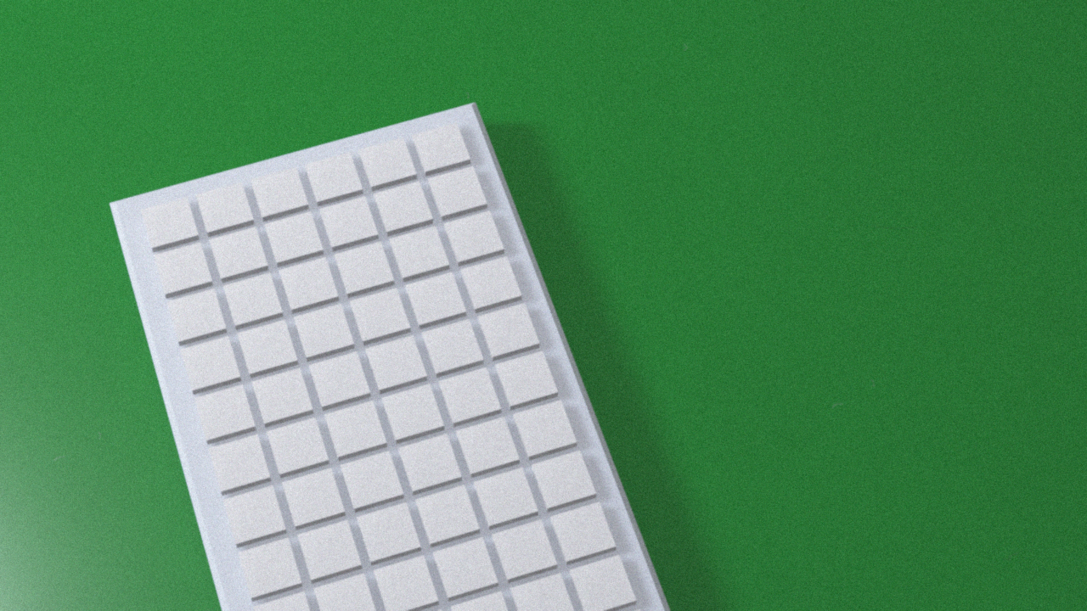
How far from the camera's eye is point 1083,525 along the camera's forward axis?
738 mm

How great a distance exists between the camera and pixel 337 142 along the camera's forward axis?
0.80 meters

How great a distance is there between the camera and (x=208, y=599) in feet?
2.40

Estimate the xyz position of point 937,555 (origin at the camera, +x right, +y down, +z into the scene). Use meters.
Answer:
(0.124, 0.078, 0.734)

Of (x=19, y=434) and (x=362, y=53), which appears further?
(x=362, y=53)

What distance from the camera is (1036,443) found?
29.67 inches

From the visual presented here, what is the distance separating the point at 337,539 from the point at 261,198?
5.13 inches

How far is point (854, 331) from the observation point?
2.546 ft

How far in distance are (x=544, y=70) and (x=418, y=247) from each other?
96 mm

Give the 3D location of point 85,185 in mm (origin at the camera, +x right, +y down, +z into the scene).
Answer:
(-159, -42, 812)

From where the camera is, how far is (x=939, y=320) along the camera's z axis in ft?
2.55

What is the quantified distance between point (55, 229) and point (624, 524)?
8.95 inches

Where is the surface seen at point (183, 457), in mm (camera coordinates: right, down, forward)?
(-114, 48, 742)

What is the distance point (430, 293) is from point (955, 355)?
0.572ft

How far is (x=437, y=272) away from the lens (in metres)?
0.77

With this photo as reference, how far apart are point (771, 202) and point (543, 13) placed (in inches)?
4.48

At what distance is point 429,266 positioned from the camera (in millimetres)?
772

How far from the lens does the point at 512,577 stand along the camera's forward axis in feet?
2.34

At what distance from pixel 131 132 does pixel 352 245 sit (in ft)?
0.33

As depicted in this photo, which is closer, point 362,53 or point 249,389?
point 249,389
